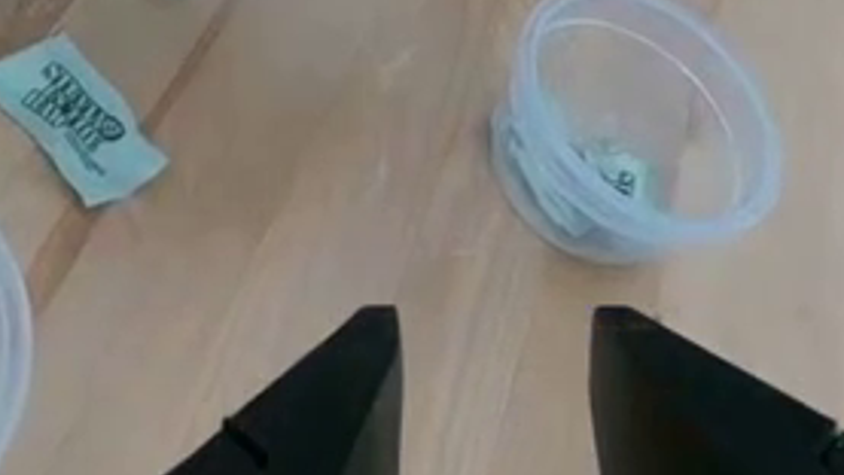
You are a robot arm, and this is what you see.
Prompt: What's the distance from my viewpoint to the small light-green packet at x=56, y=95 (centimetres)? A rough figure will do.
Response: 31 cm

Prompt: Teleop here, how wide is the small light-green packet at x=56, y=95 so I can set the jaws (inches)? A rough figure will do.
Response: 1 in

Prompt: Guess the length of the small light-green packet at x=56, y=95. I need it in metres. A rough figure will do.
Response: 0.06 m

